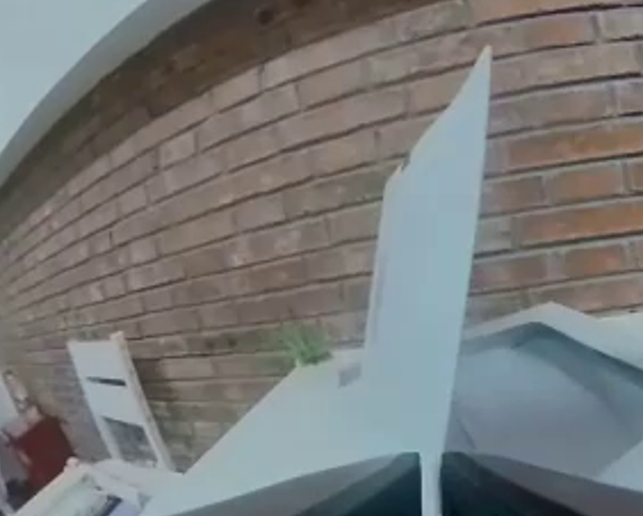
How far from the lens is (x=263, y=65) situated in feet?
1.965

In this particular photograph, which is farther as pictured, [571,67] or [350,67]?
[350,67]

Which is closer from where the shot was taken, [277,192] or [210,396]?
[277,192]

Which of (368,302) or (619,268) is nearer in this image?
(619,268)

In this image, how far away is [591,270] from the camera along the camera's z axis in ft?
1.335

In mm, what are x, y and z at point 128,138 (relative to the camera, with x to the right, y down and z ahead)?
(-454, -273, 786)

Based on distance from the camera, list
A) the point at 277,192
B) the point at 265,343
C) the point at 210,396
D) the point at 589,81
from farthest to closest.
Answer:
the point at 210,396 → the point at 265,343 → the point at 277,192 → the point at 589,81

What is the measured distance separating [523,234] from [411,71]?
304 millimetres

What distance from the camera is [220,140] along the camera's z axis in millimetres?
666

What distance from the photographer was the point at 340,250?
59.1 cm

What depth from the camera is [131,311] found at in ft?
2.943

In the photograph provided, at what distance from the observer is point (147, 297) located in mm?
852

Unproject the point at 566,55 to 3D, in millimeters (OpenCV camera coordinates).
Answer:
(328, -307, 374)

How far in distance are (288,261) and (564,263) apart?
0.471 m

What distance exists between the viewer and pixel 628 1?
311 mm

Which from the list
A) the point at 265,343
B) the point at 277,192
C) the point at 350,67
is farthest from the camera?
the point at 265,343

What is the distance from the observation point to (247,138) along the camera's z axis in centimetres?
63.7

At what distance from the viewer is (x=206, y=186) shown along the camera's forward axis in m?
0.700

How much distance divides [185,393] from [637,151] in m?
1.079

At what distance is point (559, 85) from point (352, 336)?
53.6cm

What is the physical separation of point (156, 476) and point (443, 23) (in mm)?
1226

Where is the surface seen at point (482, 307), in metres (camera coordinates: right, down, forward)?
(0.251, 0.077, 0.497)

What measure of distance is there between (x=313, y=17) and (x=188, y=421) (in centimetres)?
96.9
